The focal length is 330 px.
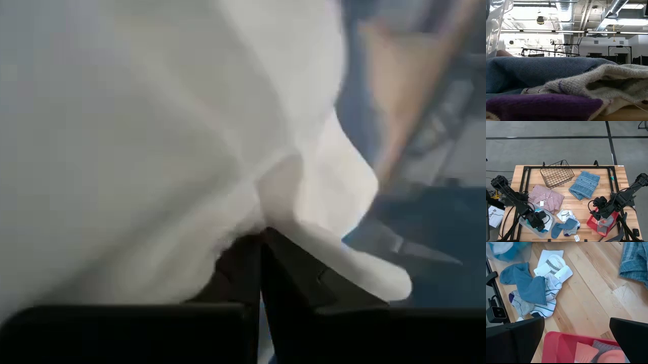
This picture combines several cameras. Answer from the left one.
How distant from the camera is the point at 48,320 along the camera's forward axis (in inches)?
1.32

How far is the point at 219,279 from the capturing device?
68 mm

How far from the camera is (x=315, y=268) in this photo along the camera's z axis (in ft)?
0.245

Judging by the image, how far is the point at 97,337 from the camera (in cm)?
3.5

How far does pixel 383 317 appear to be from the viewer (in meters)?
0.037

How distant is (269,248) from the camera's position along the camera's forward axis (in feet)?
0.284

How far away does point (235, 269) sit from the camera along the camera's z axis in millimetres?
73

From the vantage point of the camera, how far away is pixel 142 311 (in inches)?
1.38

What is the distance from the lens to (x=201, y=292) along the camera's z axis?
6.3 cm
